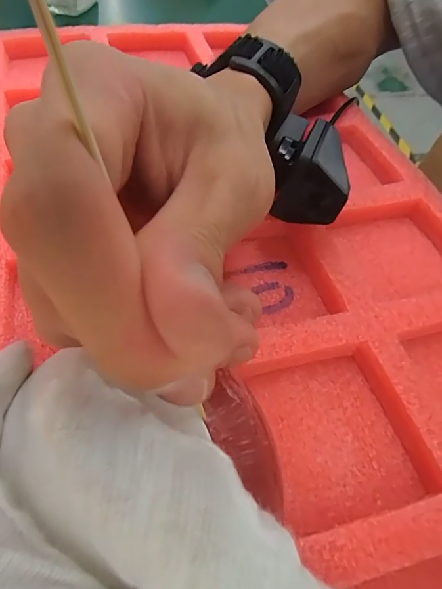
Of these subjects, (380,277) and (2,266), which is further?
(380,277)

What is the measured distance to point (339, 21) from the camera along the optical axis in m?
0.232

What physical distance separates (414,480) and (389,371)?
39mm

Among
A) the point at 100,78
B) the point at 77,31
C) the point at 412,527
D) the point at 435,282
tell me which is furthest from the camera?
the point at 77,31

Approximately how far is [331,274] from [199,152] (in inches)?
4.61

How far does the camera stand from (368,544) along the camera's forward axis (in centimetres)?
14.3

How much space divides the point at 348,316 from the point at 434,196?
105mm

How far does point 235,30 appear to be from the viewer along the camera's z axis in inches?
12.50

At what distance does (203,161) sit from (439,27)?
26.8 centimetres

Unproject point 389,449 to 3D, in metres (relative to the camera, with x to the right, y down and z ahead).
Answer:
(0.062, 0.057, 0.175)

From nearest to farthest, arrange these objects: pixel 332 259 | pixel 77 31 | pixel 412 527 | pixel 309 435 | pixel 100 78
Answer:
1. pixel 100 78
2. pixel 412 527
3. pixel 309 435
4. pixel 332 259
5. pixel 77 31

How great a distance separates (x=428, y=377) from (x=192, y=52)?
293 mm

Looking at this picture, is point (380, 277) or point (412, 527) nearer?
point (412, 527)

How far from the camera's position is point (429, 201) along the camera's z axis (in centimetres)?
23.4

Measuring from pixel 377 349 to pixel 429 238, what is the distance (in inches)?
3.72

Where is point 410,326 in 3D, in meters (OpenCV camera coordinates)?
(0.079, 0.010, 0.189)

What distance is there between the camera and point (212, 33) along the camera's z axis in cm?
30.9

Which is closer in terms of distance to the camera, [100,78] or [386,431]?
[100,78]

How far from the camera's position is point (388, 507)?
0.163 meters

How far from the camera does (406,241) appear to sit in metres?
0.237

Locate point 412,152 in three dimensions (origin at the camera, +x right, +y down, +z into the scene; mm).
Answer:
(732, -582, 1625)

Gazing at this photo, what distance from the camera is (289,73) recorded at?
0.169 metres

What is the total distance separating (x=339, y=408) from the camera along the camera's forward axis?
180 millimetres
